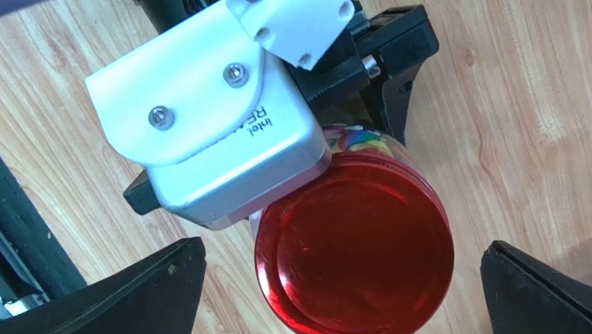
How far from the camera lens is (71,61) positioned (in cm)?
26.9

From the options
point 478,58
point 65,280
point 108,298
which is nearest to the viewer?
point 108,298

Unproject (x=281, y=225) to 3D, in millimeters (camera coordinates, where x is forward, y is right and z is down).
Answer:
(153, -4, 19)

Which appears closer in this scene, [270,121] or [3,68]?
[270,121]

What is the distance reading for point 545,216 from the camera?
0.948ft

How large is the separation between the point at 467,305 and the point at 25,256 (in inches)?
11.15

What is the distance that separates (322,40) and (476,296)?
24.5 centimetres

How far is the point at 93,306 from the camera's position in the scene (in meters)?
0.10

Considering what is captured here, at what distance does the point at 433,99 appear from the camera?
27.2 centimetres

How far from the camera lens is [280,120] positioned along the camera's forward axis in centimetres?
12.2

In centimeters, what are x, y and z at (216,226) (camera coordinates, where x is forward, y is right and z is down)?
(14.0, -2.2, 1.7)

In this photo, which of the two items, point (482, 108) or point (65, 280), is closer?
point (482, 108)

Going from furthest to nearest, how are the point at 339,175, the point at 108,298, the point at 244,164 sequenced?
1. the point at 339,175
2. the point at 244,164
3. the point at 108,298

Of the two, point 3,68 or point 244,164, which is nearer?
point 244,164

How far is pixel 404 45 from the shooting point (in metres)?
0.17

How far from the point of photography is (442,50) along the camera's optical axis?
26.6 centimetres

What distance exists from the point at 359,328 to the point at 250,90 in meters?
0.09

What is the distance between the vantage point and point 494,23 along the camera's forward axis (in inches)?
10.32

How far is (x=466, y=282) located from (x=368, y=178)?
0.19 m

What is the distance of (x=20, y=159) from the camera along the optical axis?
0.28 meters

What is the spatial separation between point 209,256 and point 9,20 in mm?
163

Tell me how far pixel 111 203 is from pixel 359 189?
0.19 meters

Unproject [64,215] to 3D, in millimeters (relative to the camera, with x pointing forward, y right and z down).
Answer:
(290, -133, 28)
